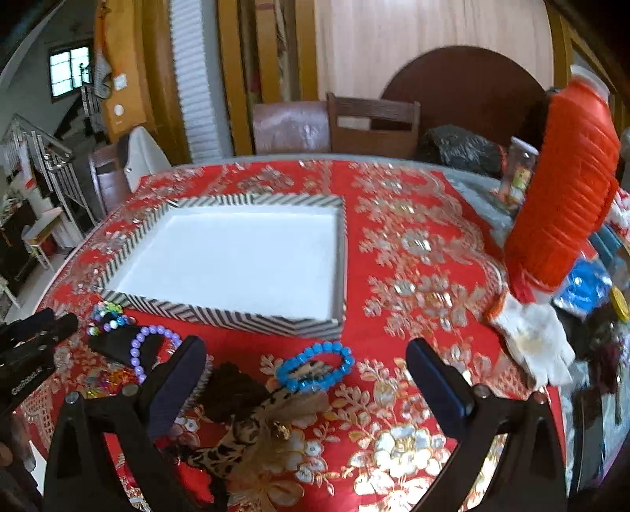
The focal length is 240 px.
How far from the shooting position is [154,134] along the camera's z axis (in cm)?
90.9

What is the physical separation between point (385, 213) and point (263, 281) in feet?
0.800

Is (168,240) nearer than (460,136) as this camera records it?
Yes

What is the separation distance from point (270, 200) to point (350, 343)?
0.260m

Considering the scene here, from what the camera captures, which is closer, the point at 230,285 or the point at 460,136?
the point at 230,285

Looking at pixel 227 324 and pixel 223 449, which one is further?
pixel 227 324

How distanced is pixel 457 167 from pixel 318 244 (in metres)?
0.684

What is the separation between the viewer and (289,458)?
149 mm

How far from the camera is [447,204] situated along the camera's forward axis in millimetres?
415

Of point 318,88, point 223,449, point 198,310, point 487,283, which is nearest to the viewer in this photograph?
point 223,449

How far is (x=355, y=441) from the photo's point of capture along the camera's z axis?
0.515 ft

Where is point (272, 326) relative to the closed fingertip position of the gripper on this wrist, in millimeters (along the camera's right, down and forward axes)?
(-31, 16, 90)

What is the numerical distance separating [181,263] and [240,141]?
98.7 centimetres

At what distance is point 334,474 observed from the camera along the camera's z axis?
13.7cm

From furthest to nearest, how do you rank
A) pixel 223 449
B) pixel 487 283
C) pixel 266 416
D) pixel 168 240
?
pixel 168 240 → pixel 487 283 → pixel 266 416 → pixel 223 449

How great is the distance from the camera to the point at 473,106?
73.5 centimetres

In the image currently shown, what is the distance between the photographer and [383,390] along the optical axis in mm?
188

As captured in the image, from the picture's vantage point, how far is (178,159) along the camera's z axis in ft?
3.636

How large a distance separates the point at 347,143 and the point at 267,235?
0.733 meters

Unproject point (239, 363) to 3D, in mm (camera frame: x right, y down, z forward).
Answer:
(-62, 90, 214)

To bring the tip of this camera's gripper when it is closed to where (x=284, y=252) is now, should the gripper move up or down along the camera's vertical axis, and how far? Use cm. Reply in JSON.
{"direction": "up", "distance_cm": 5.9}

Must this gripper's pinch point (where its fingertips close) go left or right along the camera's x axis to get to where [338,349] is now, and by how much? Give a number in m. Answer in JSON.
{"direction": "right", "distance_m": 0.030}

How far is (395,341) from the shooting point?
22.3 centimetres

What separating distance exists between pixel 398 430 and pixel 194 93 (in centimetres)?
137.9

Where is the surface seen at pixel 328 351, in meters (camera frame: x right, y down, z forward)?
(0.023, 0.077, 0.217)

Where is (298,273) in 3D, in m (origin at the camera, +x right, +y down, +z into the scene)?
(-0.007, 0.005, 0.293)

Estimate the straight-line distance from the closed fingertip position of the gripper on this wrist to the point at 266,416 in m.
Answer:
0.084
